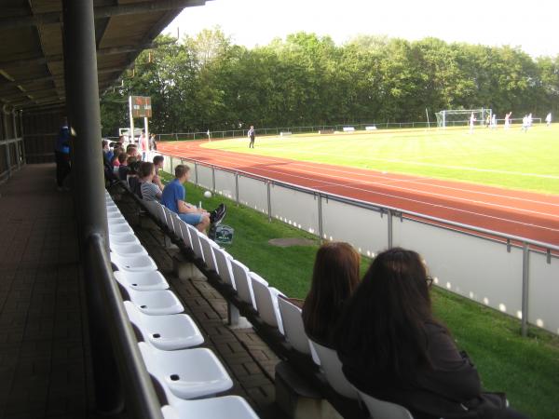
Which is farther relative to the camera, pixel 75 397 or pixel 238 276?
pixel 238 276

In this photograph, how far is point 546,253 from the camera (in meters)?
6.04

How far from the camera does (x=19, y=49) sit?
10289 millimetres

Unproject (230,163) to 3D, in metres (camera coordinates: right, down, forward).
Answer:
(-2.72, -2.57, 34.62)

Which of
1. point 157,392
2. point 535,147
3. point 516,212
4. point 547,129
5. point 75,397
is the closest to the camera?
point 157,392

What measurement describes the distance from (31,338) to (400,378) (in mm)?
3739

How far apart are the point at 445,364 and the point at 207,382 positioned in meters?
1.33

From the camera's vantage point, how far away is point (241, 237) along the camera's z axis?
38.0 ft

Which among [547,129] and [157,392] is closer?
[157,392]

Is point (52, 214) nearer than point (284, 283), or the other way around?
point (284, 283)

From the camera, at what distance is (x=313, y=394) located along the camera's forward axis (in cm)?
370

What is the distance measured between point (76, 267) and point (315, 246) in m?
4.56

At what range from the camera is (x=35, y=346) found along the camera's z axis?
508cm

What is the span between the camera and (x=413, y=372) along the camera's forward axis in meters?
2.60

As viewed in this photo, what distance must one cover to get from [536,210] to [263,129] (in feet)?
206

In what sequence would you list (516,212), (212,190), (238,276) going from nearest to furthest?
1. (238,276)
2. (516,212)
3. (212,190)

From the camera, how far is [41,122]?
1089 inches

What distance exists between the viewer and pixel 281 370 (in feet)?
13.3

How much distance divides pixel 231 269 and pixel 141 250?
1.57 m

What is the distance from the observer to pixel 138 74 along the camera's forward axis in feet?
224

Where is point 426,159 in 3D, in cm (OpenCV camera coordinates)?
(729, -248, 3092)

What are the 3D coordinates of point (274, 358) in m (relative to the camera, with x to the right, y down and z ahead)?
(-0.04, 1.22, 5.07)

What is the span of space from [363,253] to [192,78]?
221 feet
